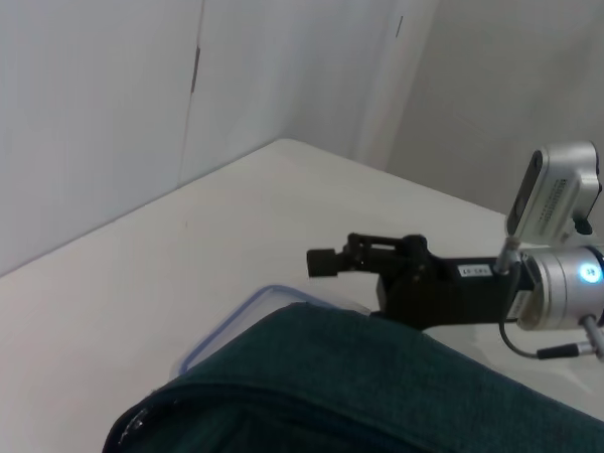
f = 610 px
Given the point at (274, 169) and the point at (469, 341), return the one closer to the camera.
the point at (469, 341)

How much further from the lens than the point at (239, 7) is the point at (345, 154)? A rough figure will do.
roughly 61 centimetres

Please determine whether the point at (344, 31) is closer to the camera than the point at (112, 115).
no

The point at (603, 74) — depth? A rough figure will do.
roughly 135 centimetres

